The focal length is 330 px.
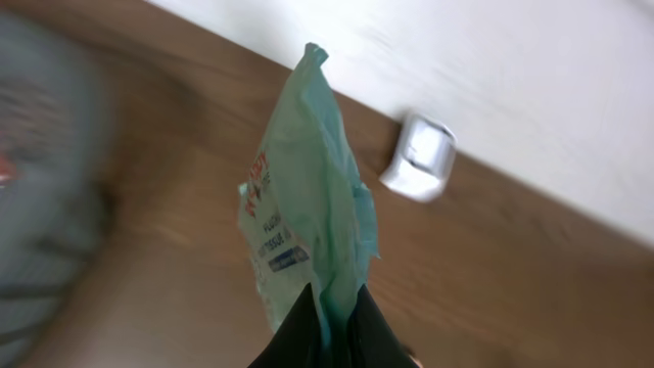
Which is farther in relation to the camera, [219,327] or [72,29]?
[72,29]

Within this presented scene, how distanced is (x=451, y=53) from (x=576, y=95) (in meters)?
0.207

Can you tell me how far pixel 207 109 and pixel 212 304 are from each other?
29.6 centimetres

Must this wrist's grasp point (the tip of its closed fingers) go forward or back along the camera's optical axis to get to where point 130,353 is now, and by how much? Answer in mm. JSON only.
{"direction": "forward", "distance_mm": 297}

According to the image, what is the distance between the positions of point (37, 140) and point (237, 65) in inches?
12.06

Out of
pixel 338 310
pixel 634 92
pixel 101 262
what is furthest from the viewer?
pixel 634 92

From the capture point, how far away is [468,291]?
23.94 inches

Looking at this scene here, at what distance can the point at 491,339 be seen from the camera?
59.3 cm

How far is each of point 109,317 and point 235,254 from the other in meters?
0.164

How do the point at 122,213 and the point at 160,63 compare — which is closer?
the point at 122,213

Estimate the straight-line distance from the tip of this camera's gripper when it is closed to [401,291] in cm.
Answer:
49.9

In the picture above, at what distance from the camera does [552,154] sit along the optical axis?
0.629 metres

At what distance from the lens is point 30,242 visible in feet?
1.222

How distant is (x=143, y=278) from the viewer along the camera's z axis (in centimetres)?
42.2

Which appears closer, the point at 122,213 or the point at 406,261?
the point at 122,213

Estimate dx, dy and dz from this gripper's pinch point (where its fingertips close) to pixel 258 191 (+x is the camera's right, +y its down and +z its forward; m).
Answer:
(-0.025, -0.031, 0.025)

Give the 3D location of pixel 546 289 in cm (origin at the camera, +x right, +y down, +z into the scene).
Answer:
(45.2, 22.0, 68.6)

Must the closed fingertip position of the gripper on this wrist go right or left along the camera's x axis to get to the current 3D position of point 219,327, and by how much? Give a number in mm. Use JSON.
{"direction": "left", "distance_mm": 145}

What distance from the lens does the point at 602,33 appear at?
0.420 meters

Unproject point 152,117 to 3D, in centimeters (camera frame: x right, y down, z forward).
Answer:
(-26.4, -10.1, 49.3)

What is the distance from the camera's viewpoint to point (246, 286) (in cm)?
46.6

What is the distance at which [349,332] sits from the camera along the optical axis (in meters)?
0.068

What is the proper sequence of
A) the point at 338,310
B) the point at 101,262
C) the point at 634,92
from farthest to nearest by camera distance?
the point at 634,92
the point at 101,262
the point at 338,310

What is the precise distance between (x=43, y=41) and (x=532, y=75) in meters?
0.713

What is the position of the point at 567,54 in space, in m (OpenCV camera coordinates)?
(0.328, -0.179, 0.453)

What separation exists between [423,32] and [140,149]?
43.8 centimetres

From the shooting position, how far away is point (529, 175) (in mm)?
706
